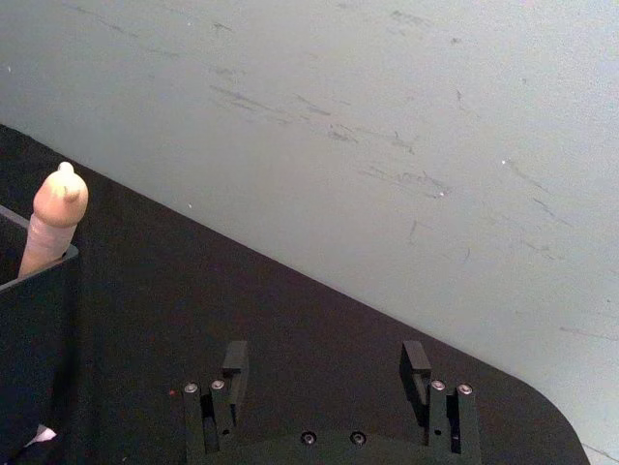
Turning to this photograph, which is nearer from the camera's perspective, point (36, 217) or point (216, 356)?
point (36, 217)

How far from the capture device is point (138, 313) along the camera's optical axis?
31.7 cm

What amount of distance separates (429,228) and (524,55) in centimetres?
17.4

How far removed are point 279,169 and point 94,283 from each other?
0.706 ft

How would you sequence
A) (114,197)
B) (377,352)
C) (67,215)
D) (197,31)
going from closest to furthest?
(67,215)
(377,352)
(197,31)
(114,197)

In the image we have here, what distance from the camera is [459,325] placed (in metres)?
0.43

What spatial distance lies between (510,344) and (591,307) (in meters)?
0.09

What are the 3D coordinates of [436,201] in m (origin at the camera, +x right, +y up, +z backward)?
(0.132, 0.031, -0.387)

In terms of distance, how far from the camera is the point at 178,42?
1.342 feet

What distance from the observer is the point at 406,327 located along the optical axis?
0.42 meters

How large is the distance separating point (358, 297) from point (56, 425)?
1.016ft

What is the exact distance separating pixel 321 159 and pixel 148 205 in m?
0.22

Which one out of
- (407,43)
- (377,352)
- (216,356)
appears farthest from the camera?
(377,352)

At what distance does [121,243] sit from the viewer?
1.255 ft

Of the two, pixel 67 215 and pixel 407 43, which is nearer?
pixel 67 215

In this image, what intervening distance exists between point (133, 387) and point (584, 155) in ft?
1.36

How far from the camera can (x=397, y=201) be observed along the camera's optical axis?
1.309 feet

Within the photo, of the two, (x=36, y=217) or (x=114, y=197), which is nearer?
(x=36, y=217)

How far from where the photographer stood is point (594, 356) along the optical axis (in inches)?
15.43

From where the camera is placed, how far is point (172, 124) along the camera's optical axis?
446 millimetres

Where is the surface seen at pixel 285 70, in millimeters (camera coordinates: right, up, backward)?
(-22, 166, -387)

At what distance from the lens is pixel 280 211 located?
1.457 ft

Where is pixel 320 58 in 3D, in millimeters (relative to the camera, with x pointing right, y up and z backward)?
(13, 171, -373)
